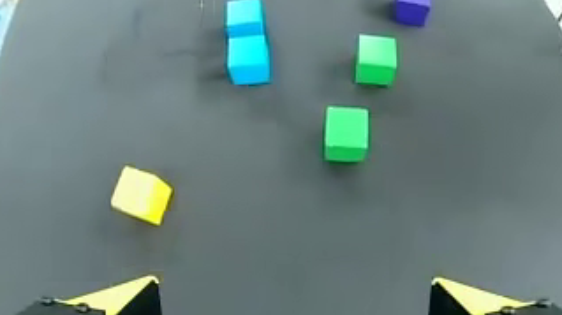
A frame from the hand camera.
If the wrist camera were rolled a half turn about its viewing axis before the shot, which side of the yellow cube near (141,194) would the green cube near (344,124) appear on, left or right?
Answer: Left.
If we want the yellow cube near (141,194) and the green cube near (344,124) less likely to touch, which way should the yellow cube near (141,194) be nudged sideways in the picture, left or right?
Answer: Left.
